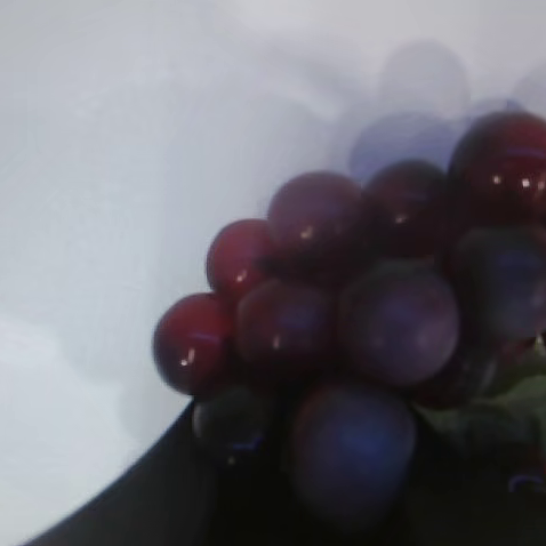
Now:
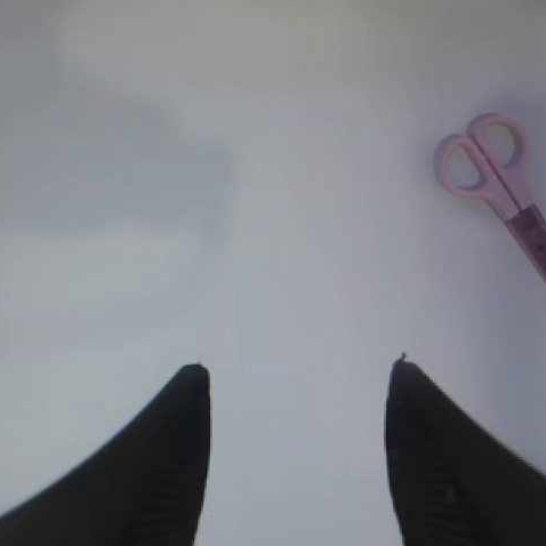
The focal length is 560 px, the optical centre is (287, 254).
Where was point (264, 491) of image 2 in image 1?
out of view
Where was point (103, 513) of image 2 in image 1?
on the gripper
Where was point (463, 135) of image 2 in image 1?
out of view
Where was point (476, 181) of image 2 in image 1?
out of view
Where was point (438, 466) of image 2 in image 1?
on the gripper
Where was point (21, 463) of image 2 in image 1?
out of view
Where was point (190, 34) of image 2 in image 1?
out of view
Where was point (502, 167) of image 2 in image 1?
out of view
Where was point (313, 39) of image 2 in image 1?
out of view
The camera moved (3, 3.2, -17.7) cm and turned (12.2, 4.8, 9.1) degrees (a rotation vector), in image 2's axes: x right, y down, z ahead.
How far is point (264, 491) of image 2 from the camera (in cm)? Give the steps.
In image 1: out of view, so can't triangulate
Estimated depth ≈ 30.8 cm
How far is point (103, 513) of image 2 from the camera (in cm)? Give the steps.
In image 1: it moves with the camera, so can't triangulate
Estimated depth ≈ 6.8 cm
